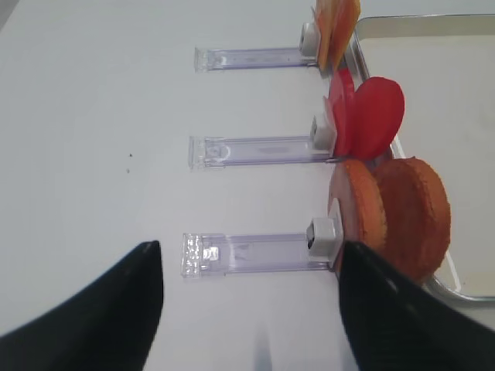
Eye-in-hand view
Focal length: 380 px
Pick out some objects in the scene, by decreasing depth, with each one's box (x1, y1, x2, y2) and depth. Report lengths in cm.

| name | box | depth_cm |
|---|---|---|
| clear plastic rail | [195, 47, 316, 72] | 48.4 |
| beige tray | [346, 15, 495, 305] | 46.3 |
| clear plastic rail | [189, 136, 341, 169] | 39.6 |
| white plastic block | [310, 114, 337, 154] | 36.6 |
| red oval disc | [326, 68, 355, 157] | 34.9 |
| red oval disc | [350, 77, 405, 160] | 33.6 |
| clear plastic rail | [181, 233, 329, 278] | 33.0 |
| white plastic block | [306, 199, 343, 265] | 29.2 |
| orange round disc | [374, 158, 451, 284] | 25.9 |
| orange round disc | [328, 160, 387, 253] | 25.2 |

